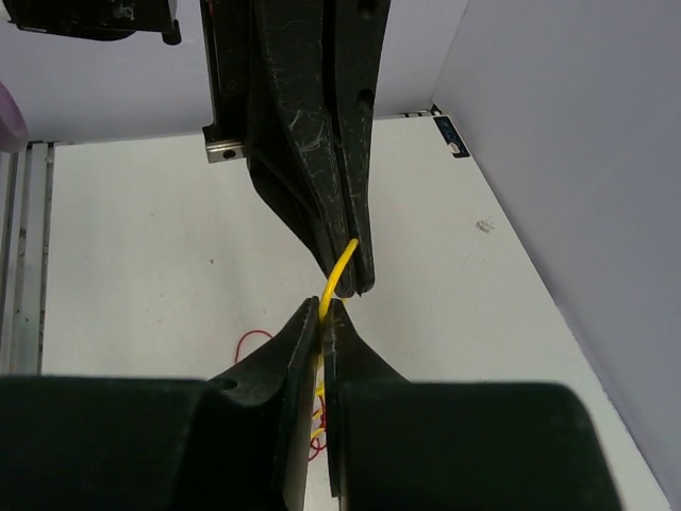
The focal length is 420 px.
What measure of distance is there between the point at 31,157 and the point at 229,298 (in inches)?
16.07

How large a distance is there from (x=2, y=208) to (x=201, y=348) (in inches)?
14.11

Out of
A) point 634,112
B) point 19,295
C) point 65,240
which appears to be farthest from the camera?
point 65,240

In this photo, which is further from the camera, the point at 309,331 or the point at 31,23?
the point at 31,23

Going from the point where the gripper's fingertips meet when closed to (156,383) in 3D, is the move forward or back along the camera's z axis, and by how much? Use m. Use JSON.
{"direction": "back", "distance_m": 0.115}

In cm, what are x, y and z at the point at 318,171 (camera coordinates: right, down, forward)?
(-0.9, -3.6, 16.7)

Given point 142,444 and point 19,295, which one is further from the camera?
point 19,295

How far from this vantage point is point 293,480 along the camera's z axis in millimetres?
69

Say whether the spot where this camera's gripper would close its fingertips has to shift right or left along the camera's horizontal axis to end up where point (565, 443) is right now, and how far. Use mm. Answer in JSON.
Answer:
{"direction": "right", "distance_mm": 24}

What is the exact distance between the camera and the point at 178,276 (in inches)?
22.41

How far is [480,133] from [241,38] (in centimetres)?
68.6

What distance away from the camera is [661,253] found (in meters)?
0.49

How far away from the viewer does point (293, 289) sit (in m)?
0.58

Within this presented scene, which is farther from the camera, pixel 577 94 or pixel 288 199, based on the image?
pixel 577 94

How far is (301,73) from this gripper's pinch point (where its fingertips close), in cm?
8.5

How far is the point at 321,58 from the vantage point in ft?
0.50

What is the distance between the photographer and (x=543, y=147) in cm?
62.6

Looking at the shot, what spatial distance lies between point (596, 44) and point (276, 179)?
0.52 metres

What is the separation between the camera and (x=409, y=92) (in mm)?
835

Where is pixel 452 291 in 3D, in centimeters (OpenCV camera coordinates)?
(16.8, 4.4, 62.5)

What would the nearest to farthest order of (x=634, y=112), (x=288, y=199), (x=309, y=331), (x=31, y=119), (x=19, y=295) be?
(x=309, y=331)
(x=288, y=199)
(x=634, y=112)
(x=19, y=295)
(x=31, y=119)

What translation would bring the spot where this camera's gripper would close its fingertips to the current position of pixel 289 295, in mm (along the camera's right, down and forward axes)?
(-64, 30, 430)

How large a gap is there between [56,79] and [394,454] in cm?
76.5

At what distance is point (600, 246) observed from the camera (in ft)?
1.84

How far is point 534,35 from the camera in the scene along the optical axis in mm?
594

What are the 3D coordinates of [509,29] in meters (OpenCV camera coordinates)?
(0.259, -0.358, 0.634)

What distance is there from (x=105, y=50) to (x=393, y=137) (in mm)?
477
